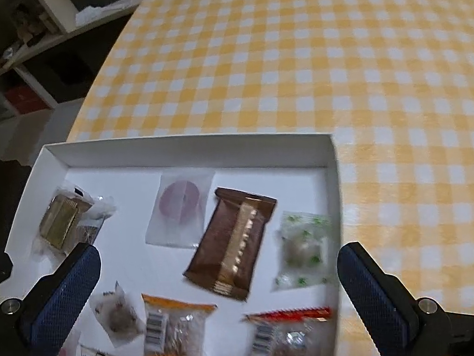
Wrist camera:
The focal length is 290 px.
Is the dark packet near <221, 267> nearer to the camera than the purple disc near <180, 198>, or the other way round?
The dark packet
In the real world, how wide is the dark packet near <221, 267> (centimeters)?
About 4.8 cm
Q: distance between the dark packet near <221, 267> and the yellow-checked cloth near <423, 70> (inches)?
About 12.0 in
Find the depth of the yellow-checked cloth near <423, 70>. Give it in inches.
About 10.1 in
